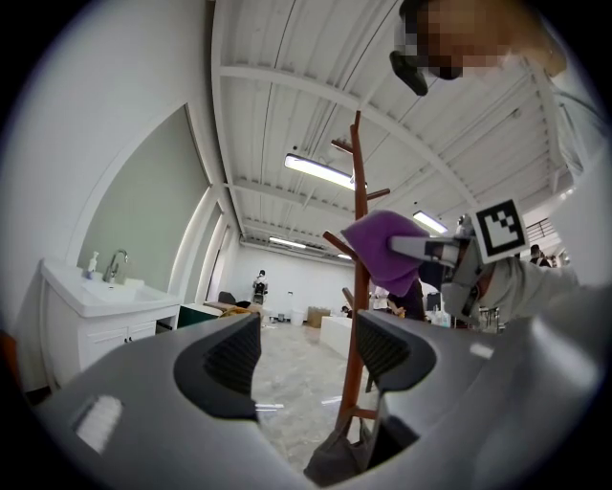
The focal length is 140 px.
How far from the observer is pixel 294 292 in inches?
181.57

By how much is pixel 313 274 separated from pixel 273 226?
83.92 inches

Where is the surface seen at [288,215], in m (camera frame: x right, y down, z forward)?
(-0.498, -0.694, 3.498)

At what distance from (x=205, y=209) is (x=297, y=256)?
3.32 meters

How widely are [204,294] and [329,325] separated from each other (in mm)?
2757

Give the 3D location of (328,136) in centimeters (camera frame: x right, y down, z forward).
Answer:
(25.2, -135.1, 155.2)

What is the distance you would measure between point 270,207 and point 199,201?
1.54 metres

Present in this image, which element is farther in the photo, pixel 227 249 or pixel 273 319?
pixel 273 319

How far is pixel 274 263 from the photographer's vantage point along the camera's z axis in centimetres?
464.1

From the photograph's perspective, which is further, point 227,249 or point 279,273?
point 279,273

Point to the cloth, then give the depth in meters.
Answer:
(385, 250), 0.218 meters

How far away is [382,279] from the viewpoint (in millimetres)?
220

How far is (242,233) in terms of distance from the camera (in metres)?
4.32

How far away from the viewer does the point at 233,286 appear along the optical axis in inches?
161.06

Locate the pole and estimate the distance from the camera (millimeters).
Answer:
(361, 277), 281 millimeters

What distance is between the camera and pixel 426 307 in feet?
11.22

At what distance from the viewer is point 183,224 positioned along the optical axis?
1.64 m

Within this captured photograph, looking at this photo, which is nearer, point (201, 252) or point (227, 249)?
point (201, 252)

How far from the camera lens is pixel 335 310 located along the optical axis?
484.4 centimetres
